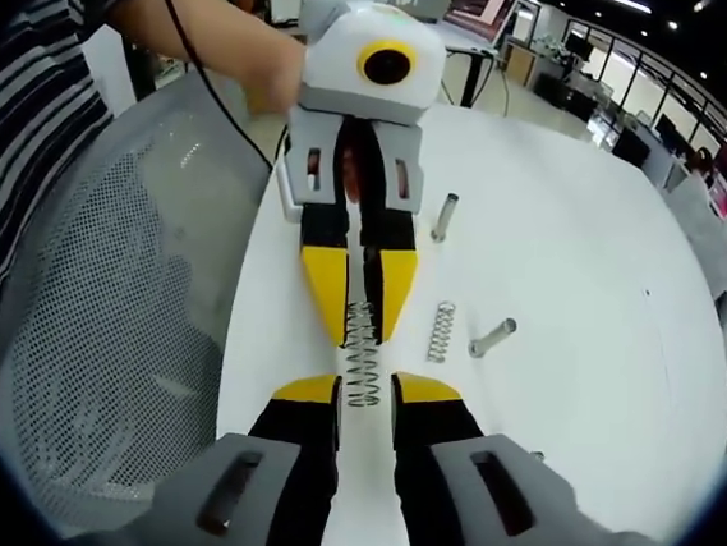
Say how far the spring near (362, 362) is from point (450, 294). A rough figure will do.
I get 15 cm.
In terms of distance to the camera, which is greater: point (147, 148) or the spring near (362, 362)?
Looks like point (147, 148).
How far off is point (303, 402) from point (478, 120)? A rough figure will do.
Close to 60 cm.
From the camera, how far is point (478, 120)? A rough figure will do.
48 cm from the camera.
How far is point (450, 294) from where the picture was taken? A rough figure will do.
About 24 cm.
